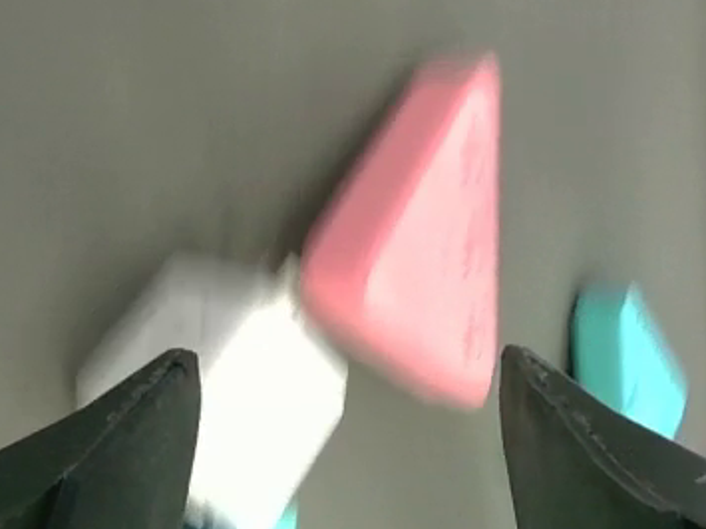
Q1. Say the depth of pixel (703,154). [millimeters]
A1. 627

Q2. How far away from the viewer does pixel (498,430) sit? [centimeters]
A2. 44.9

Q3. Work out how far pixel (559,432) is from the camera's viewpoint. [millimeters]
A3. 102

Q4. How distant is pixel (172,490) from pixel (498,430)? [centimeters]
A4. 34.6

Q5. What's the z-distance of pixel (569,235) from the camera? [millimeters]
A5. 481

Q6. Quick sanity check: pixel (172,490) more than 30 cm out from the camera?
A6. no

